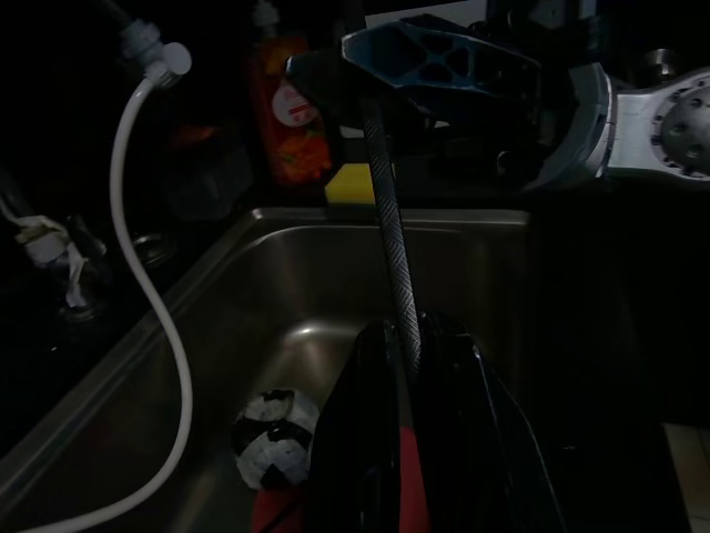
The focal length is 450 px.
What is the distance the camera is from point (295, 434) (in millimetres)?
495

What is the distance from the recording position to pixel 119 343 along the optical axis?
442mm

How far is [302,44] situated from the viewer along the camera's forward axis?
0.59m

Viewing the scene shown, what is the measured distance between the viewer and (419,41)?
12.1 centimetres

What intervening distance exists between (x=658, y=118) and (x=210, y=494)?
528 millimetres

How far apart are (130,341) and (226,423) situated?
6.63 inches

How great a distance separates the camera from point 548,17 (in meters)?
0.19

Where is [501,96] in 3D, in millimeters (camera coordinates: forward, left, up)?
(141, -45, 53)

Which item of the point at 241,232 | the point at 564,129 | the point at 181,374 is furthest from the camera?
the point at 241,232

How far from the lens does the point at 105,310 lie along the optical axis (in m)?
0.46

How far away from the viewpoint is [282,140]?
61.8cm

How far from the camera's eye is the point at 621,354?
326 mm

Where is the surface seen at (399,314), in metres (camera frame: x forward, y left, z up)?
(0.096, -0.009, -0.010)

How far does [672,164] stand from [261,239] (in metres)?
0.48

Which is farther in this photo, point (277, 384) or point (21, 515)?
point (277, 384)

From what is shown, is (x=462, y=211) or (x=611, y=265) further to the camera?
(x=462, y=211)

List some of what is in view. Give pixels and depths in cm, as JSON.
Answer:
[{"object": "chopstick", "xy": [391, 233], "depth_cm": 10.1}]

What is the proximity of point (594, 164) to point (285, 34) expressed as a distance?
19.40 inches
